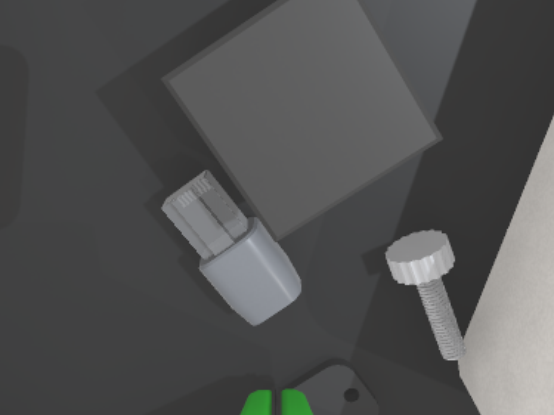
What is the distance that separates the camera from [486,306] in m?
0.142

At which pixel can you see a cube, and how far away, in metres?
(305, 102), 0.097 metres

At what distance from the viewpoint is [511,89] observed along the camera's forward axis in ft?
0.429

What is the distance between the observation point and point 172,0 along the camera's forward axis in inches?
4.87

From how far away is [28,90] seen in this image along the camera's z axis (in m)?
0.129

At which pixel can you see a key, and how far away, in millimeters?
[333, 400], 151 millimeters

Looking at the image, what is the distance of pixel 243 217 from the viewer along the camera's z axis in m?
0.133

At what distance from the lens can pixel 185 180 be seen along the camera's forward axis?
13.6 centimetres

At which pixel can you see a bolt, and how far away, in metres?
(424, 269), 0.128 metres

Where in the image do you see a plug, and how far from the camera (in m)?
(234, 250), 0.127 m

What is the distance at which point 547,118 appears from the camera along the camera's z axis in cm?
13.3
